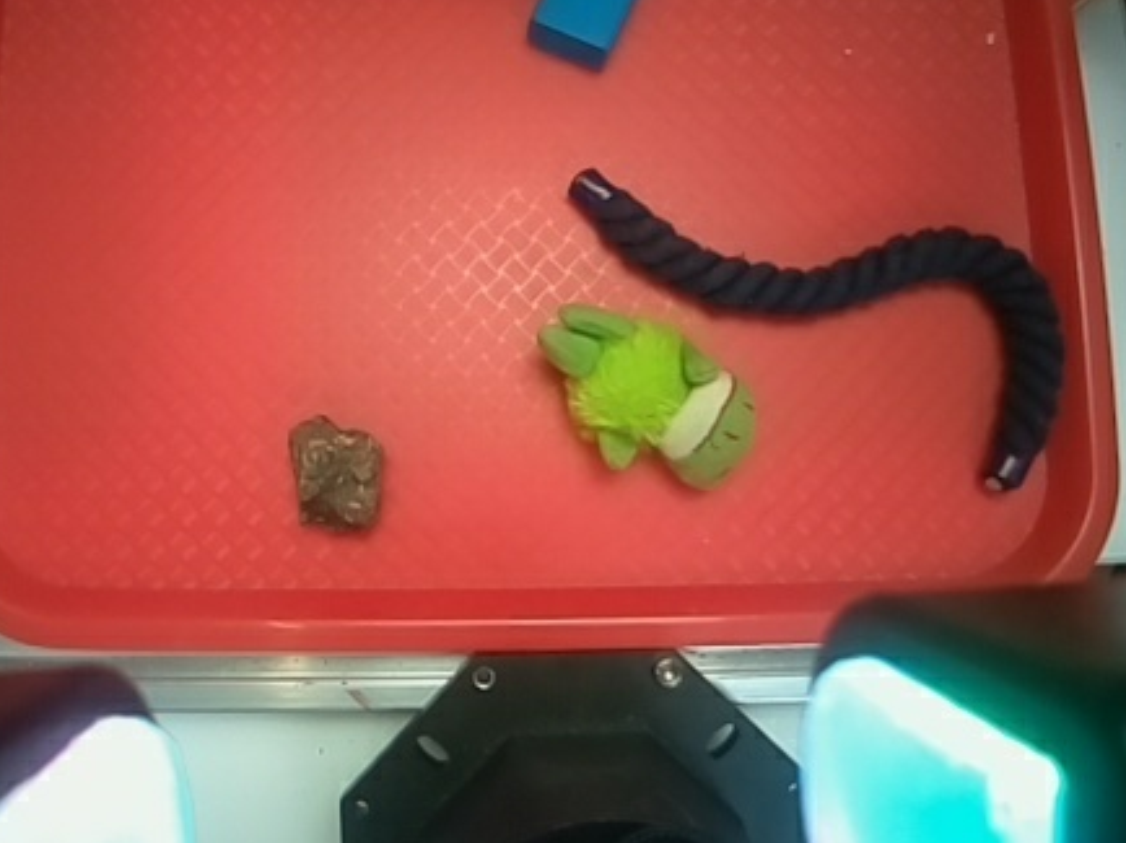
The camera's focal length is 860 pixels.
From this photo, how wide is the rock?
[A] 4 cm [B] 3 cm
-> B
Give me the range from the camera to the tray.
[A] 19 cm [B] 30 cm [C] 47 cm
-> B
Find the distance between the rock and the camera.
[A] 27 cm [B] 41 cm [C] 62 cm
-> A
